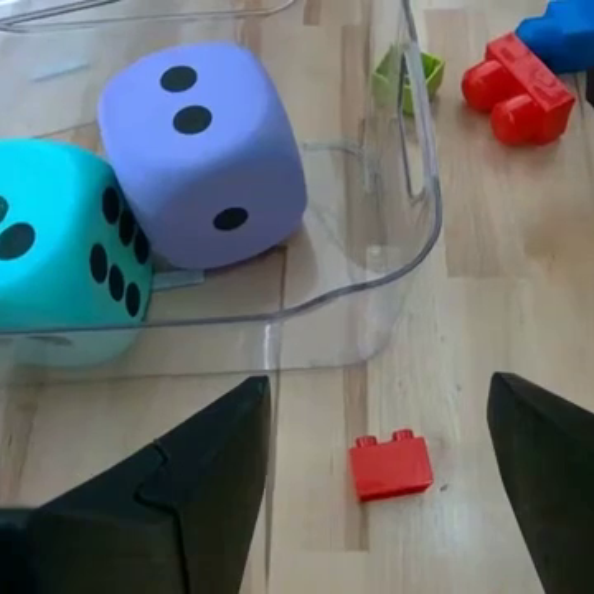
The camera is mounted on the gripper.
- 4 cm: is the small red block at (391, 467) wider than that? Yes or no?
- no
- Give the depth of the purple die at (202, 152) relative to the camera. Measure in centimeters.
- 22.5 cm
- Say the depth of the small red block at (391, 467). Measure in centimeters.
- 21.7 cm
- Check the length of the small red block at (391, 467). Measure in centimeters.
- 3.2 cm
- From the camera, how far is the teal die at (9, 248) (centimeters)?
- 20.6 cm
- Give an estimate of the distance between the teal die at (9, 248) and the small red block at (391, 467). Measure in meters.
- 0.174 m
